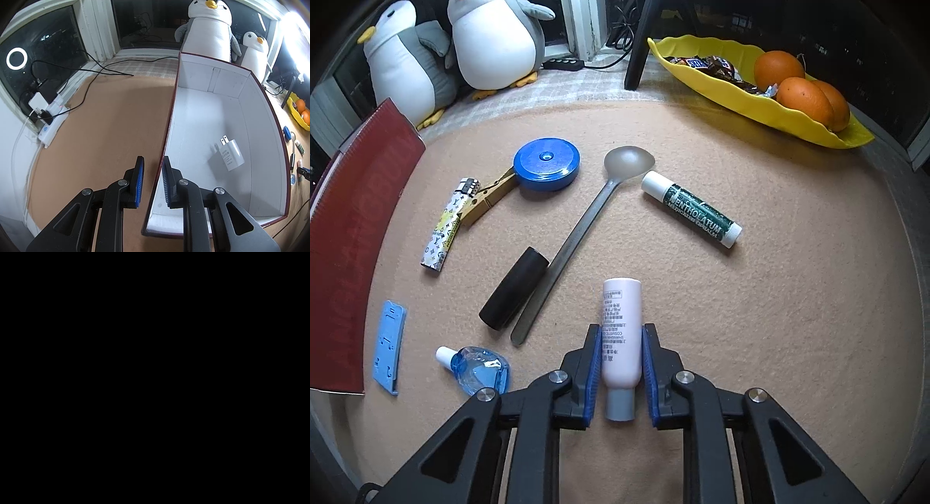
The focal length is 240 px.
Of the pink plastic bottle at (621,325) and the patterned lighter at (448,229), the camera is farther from the patterned lighter.
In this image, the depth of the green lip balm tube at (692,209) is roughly 138 millimetres.
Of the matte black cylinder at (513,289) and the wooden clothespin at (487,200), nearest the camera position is the matte black cylinder.
